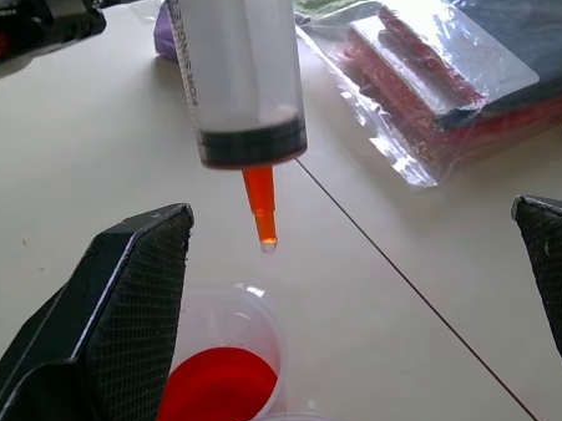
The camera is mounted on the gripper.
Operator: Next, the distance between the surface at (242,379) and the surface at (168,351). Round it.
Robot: 19 cm.
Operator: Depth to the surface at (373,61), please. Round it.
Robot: 46 cm.
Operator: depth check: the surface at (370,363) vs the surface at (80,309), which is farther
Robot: The surface at (370,363).
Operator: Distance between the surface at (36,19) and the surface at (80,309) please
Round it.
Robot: 11 cm.
